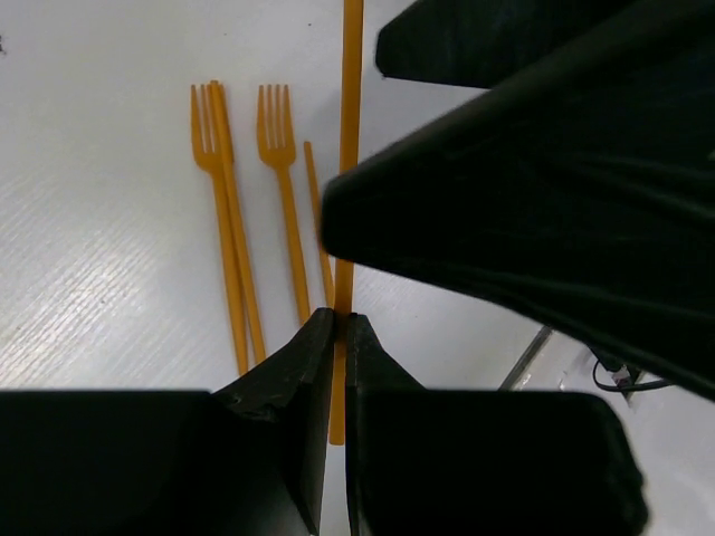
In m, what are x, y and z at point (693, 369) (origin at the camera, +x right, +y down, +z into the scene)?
(0.047, 0.014, 0.061)

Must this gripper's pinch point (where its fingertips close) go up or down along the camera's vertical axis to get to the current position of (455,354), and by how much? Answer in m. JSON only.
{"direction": "down", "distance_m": 0.046}

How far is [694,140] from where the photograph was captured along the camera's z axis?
0.048 m

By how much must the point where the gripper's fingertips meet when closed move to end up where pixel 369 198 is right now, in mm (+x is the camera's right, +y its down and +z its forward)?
(8, -27, -85)

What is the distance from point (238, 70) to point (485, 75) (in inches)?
6.99

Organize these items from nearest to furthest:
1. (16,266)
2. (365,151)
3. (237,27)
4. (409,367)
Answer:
(16,266)
(237,27)
(365,151)
(409,367)

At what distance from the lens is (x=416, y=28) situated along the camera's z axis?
0.127 m

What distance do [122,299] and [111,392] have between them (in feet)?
0.773

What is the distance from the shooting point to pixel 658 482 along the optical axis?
1.451 ft

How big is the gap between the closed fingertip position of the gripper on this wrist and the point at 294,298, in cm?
13.6

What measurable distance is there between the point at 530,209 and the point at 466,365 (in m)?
0.296

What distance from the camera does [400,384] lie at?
8.3 cm

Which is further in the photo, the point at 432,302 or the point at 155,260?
the point at 432,302

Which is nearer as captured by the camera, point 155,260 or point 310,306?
point 155,260

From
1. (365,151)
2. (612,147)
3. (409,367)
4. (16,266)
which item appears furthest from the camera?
(409,367)

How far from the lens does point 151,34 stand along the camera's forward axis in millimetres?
240

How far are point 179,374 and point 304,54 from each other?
0.690ft

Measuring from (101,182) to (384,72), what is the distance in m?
0.178

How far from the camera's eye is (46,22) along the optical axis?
0.221 metres

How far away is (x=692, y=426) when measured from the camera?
0.458 meters

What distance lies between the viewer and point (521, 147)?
0.174 ft

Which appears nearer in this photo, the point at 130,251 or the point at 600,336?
the point at 600,336

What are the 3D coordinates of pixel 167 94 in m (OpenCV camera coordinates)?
(-0.107, -0.100, 0.245)

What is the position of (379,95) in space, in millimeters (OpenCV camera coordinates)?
(15, -119, 295)

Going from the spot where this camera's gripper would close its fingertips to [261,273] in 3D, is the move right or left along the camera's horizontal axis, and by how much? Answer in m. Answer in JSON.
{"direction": "left", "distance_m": 0.053}

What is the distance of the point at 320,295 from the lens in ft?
0.944
